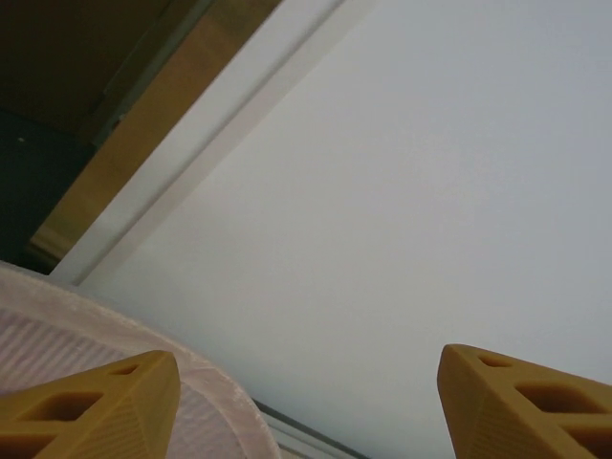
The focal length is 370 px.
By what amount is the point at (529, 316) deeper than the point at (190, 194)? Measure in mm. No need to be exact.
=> 146 millimetres.
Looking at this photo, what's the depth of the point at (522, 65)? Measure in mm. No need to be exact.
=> 394 millimetres.
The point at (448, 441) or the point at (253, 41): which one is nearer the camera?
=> The point at (253, 41).
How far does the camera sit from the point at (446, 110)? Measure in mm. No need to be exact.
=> 419 millimetres.
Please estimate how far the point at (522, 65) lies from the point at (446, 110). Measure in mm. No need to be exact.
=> 87 millimetres.
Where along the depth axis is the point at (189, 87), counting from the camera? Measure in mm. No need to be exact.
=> 391 millimetres.
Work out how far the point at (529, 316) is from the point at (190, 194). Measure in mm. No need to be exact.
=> 569 millimetres.
